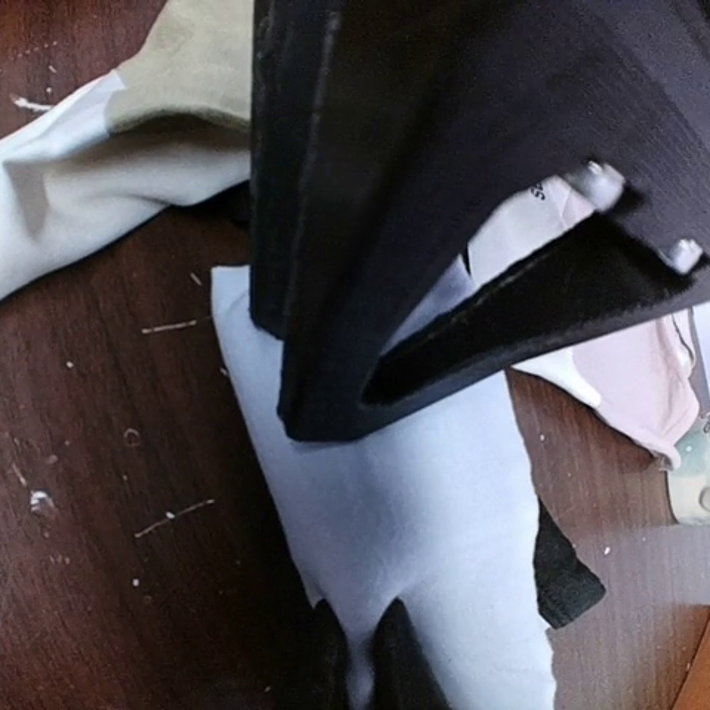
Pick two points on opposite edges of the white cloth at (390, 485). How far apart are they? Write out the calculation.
Real size ~ 4.8 cm
Edge pixels: (283, 521), (520, 442)
Size in pixels = sqrt((520 - 283)**2 + (521 - 442)**2) = 250 px
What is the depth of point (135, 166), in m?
0.088
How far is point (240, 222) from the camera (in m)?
0.115
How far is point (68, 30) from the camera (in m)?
0.092
